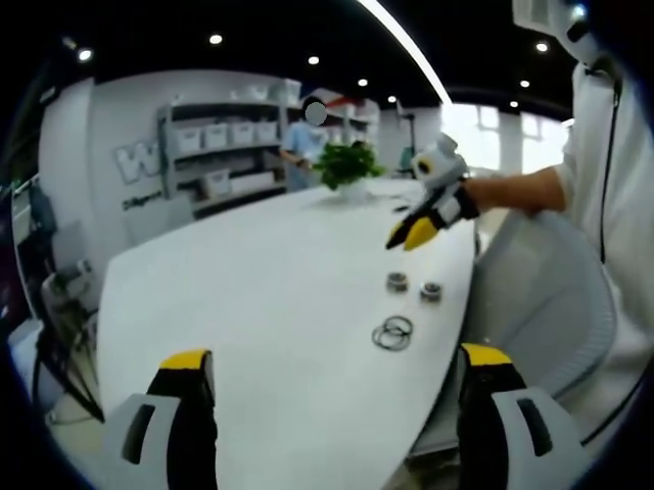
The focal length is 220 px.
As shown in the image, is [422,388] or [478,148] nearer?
[422,388]

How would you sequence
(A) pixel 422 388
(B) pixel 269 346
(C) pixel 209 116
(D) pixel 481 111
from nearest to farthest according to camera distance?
(A) pixel 422 388
(B) pixel 269 346
(C) pixel 209 116
(D) pixel 481 111

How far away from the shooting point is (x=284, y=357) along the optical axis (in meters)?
0.255

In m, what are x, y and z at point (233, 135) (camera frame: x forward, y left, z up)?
(1.938, 1.056, 1.245)

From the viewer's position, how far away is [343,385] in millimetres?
215

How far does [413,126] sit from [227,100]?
2057mm

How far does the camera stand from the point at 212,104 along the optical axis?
5.419 ft

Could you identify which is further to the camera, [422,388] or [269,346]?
[269,346]

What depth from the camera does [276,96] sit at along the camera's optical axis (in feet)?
7.434

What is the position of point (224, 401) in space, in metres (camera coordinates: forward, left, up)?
(0.185, 0.125, -0.176)

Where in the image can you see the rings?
[393,331]

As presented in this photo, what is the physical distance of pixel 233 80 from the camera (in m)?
2.116

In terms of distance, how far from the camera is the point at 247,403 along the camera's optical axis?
0.615ft

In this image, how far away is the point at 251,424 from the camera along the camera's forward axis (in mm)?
164

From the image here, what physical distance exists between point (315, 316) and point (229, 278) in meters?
0.240

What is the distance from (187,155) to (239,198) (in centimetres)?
112.3

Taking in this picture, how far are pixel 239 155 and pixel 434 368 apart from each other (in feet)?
10.308

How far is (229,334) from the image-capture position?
292 millimetres
